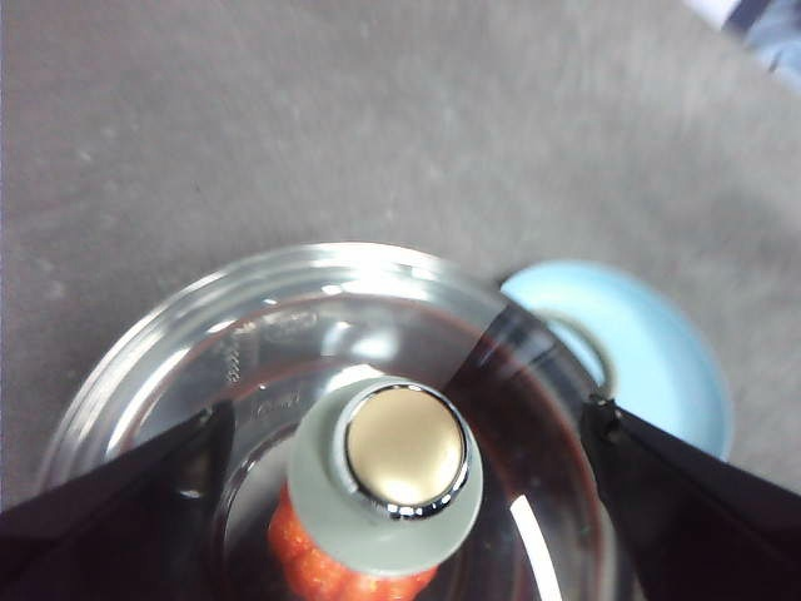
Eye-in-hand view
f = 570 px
Input: Vertically, in the tool's frame, how far is it from the tool tip's line to the lid at pixel x=407, y=462? Reply in plain English.
Output: Looks like 1.4 inches down.
Input: In the tool frame, what's the up/down move from the current aim to the orange pumpkin at pixel x=298, y=564? Reply in plain English.
Output: 3.2 inches down.
Input: For alignment with the orange pumpkin at pixel x=298, y=564, is a left correction of the hand required?
Output: yes
Input: Which way must you shift to be aligned with the blue plate at pixel x=641, y=349: left or right? Reply in plain English.
Output: Right, as far as I can tell.
